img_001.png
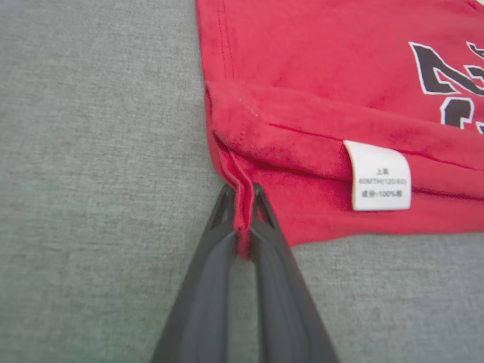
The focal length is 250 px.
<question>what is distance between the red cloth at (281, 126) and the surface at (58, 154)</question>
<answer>Approx. 9.6 cm</answer>
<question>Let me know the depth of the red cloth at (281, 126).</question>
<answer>Approx. 11.3 cm</answer>
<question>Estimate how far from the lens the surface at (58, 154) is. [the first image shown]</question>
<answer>Approx. 10.1 cm</answer>
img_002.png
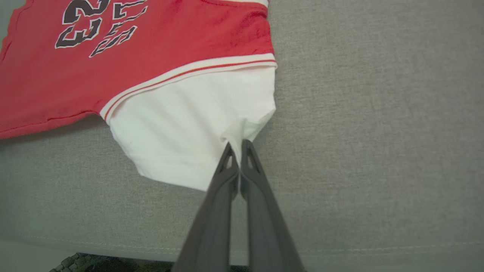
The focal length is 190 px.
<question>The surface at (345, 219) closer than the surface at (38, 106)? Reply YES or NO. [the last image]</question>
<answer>YES</answer>
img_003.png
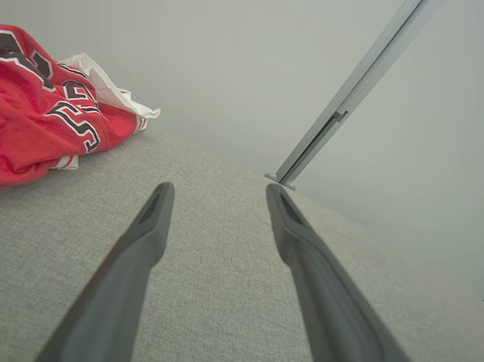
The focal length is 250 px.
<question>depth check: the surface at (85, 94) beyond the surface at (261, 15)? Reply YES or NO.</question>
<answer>NO</answer>
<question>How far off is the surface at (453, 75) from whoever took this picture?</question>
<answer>Approx. 60.7 cm</answer>
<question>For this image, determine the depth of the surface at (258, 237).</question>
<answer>Approx. 30.0 cm</answer>
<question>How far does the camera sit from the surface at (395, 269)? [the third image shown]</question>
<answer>Approx. 41.9 cm</answer>
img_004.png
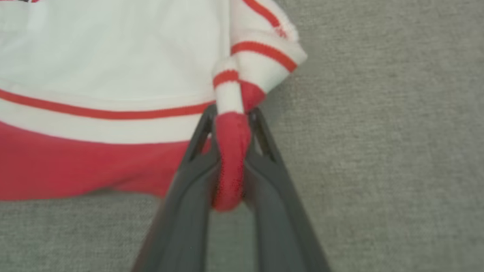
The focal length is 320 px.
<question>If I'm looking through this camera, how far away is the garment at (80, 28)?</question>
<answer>Approx. 15.3 cm</answer>
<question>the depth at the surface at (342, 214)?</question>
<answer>Approx. 12.5 cm</answer>
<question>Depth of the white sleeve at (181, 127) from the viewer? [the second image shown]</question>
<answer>Approx. 17.1 cm</answer>
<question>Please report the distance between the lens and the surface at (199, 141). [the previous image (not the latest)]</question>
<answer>Approx. 72.2 cm</answer>
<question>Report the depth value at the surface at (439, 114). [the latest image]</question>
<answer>Approx. 13.1 cm</answer>
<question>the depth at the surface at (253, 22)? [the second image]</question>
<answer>Approx. 18.2 cm</answer>
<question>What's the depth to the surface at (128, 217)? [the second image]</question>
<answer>Approx. 18.1 cm</answer>
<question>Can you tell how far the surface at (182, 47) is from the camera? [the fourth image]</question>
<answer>Approx. 13.1 cm</answer>
